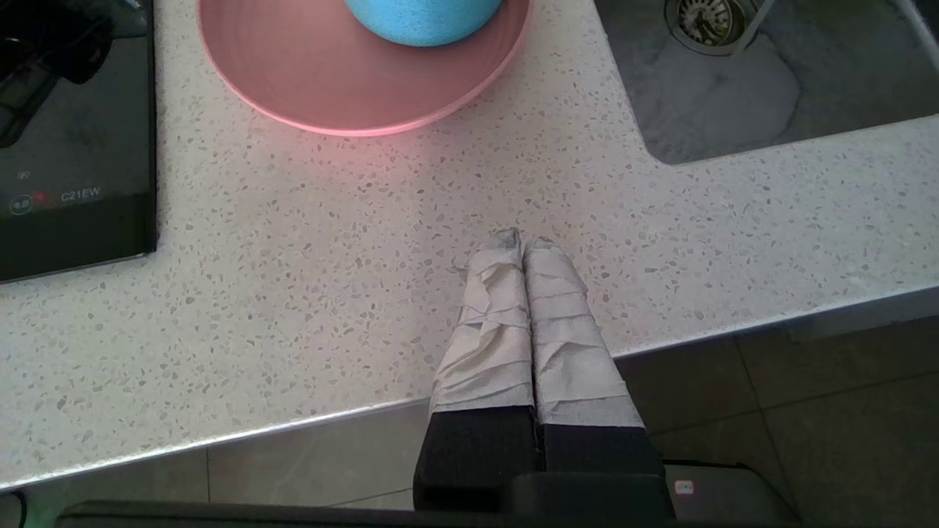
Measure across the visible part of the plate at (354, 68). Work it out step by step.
True size ≈ 16.5 cm
Endpoints: (215, 68), (505, 68)
Apparent size = 505 − 215 = 290 px
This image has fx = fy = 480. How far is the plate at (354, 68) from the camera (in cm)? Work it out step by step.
Distance from the camera = focal length × true size ÷ apparent size = 480 × 16.5 ÷ 290 = 27.3 cm
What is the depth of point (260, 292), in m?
0.269
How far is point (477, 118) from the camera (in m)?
0.298
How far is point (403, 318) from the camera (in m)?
0.265
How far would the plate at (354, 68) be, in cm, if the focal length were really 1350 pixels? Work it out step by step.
Distance from the camera = focal length × true size ÷ apparent size = 1350 × 16.5 ÷ 290 = 76.8 cm
